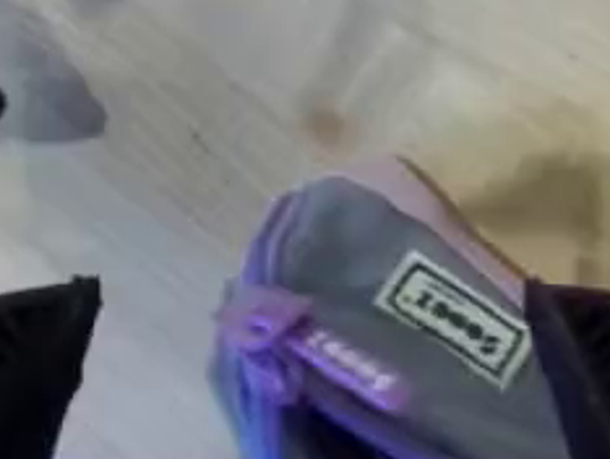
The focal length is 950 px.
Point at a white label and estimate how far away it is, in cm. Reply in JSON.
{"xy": [428, 298], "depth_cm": 24.4}
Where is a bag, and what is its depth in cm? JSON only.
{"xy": [376, 371], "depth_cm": 22.3}
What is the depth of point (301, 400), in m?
0.220
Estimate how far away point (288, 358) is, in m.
0.220
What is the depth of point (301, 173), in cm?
31.3
